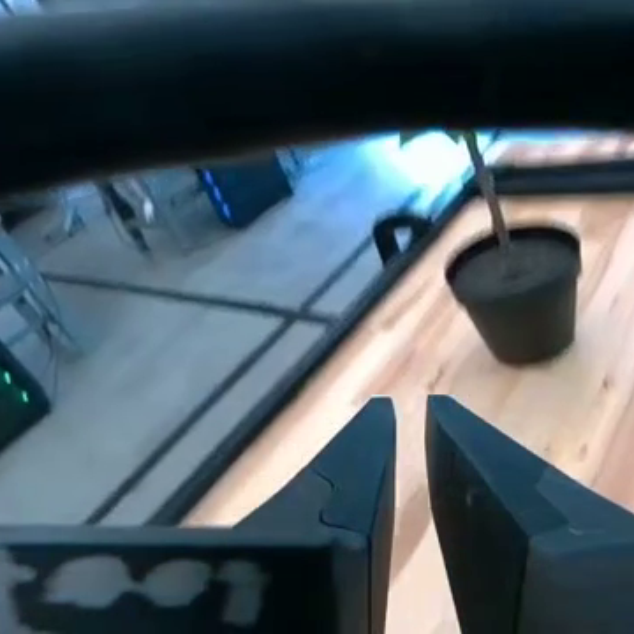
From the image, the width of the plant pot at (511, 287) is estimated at 10.4 cm.
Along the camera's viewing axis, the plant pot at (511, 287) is 48.2 cm out.
